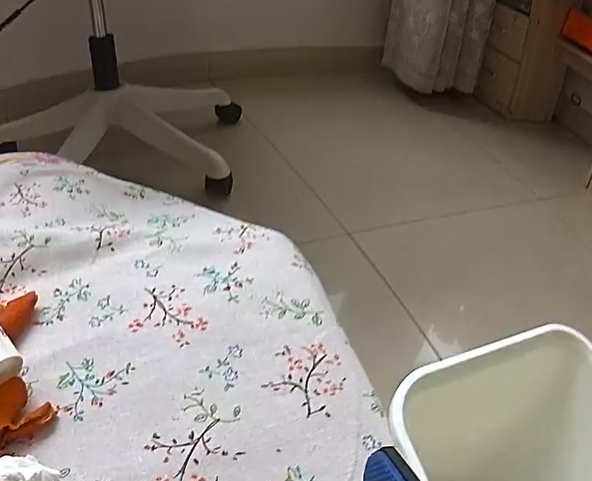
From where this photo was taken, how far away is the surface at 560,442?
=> 0.373 m
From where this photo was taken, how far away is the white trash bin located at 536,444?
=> 0.398 m
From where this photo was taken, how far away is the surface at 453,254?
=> 0.860 m
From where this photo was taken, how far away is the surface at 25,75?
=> 1.091 m
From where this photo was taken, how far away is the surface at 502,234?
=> 0.943 m
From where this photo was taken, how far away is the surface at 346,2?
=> 1.391 m
